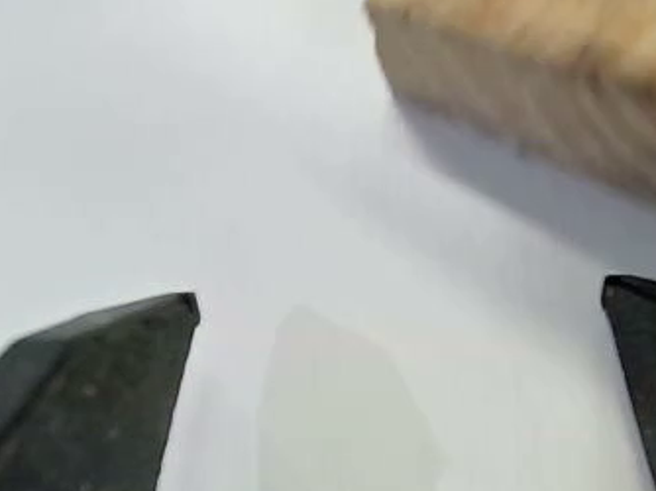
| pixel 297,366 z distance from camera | 115 millimetres |
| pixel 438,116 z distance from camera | 136 millimetres |
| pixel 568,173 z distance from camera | 116 millimetres |
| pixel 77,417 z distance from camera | 66 millimetres |
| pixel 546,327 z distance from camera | 103 millimetres |
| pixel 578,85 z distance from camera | 94 millimetres |
